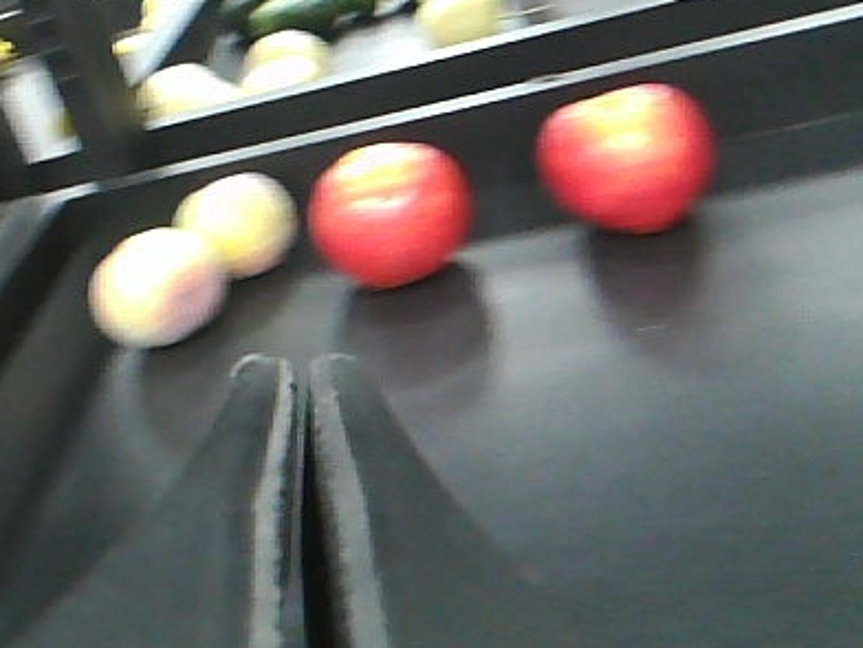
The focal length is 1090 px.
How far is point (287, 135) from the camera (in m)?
0.94
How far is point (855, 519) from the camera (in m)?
0.44
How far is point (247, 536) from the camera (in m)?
0.08
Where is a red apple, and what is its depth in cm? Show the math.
Position in the image: (624, 157)
Opposite edges: (548, 188), (712, 137)
Span in the image = √((712 - 548)² + (188 - 137)²) = 172 px
Physical span ≈ 10.4 cm
Depth = focal length × physical span / span in the image = 1090 × 10.4 / 172 = 65.9 cm
